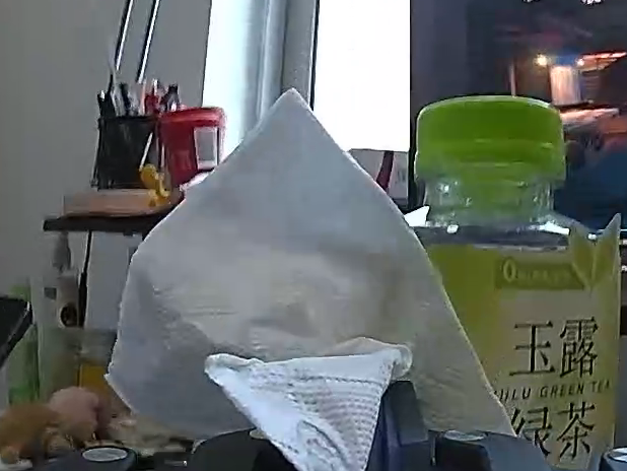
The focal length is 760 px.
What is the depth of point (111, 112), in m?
0.727
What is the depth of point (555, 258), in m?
0.175
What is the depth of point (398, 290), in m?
0.138
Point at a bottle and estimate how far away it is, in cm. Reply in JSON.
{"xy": [531, 286], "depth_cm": 17.2}
